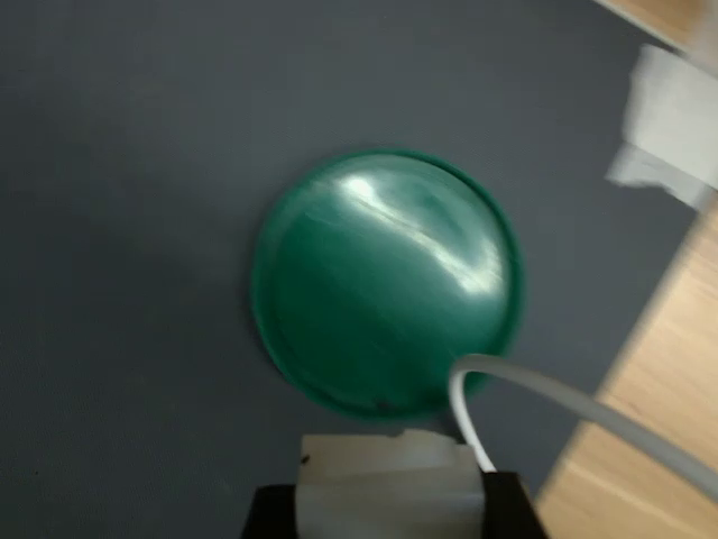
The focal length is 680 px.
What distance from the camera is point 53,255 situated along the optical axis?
0.723ft

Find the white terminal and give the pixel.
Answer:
(381,469)

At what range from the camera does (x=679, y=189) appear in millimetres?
228

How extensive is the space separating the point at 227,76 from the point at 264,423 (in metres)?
0.114

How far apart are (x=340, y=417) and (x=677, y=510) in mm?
124

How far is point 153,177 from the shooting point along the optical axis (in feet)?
0.718

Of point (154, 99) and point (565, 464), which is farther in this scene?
point (565, 464)

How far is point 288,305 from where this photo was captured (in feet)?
0.729

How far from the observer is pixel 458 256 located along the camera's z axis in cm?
22.3

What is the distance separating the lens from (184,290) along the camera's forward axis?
8.81 inches

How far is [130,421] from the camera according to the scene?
0.228m

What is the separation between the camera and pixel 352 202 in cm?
22.0

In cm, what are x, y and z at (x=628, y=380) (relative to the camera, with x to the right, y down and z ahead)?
(9.2, 3.7, 23.6)

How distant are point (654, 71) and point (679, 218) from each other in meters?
0.049

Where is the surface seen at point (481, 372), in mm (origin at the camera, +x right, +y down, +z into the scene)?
(41, 34, 228)

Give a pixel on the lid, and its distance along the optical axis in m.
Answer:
[381, 282], 0.223 m

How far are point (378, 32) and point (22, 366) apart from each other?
15.8 centimetres

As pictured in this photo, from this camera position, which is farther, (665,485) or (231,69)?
(665,485)
